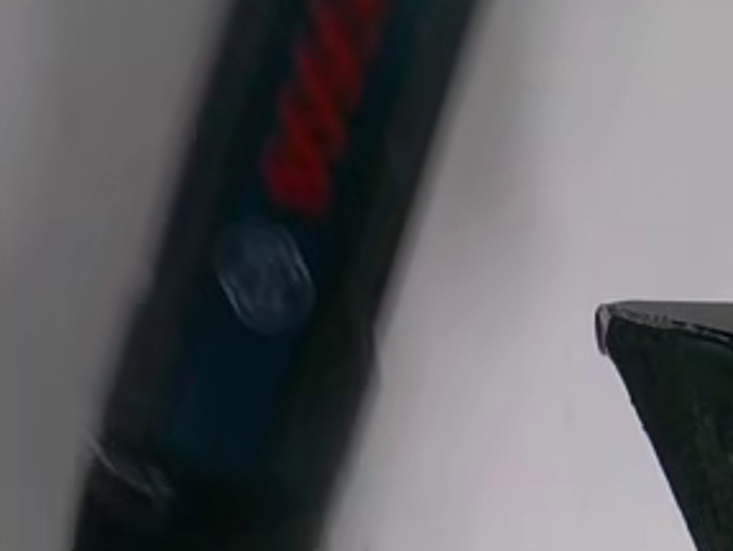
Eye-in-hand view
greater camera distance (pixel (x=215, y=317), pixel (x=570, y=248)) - Pixel (x=570, y=248).
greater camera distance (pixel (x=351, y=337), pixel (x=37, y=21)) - Pixel (x=37, y=21).
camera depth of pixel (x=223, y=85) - 12.8cm.
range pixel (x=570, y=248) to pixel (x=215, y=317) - 5.4cm.
